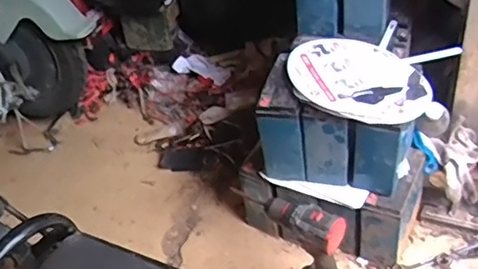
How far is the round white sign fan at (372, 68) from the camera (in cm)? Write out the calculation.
Opposite edges: (288, 55), (461, 54)
Real size ≈ 31.5 cm
Apparent size = √((461 - 288)² + (55 - 54)²) = 173 px
Focal length ≈ 550 px
Distance = focal length · real size / apparent size = 550 · 31.5 / 173 = 100.1 cm
